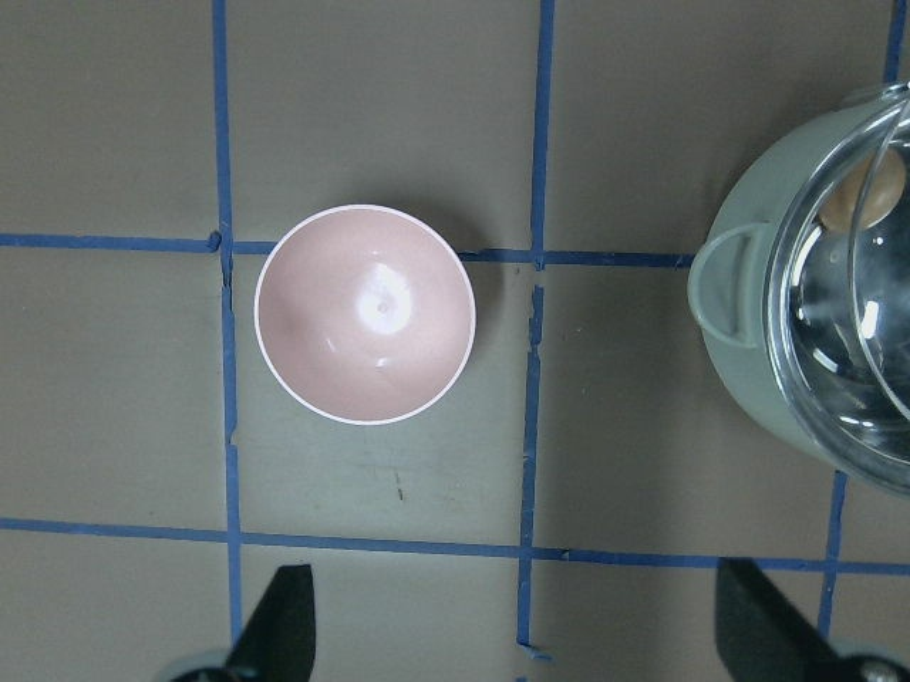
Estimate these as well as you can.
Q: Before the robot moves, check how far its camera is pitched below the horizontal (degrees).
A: about 80 deg
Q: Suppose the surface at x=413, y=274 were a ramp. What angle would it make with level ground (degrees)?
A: about 13 deg
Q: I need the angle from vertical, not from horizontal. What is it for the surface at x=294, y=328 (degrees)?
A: about 18 deg
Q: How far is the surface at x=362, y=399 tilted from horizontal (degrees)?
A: about 69 deg
